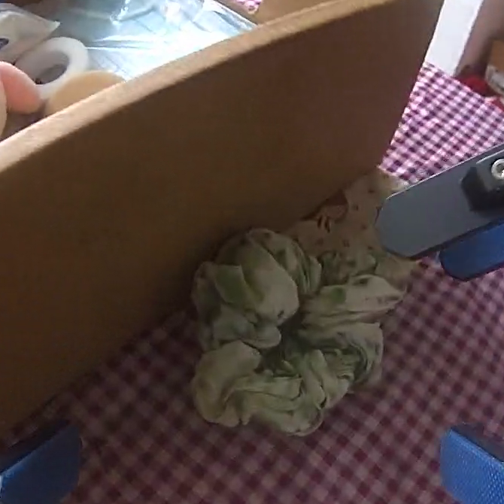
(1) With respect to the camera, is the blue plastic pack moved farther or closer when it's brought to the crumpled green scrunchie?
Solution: closer
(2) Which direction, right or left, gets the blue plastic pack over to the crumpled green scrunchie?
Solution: right
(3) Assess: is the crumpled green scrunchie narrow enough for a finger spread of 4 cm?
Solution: Nope
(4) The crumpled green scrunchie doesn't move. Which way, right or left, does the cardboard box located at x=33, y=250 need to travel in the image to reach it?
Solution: right
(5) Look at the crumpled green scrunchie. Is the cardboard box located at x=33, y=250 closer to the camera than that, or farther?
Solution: closer
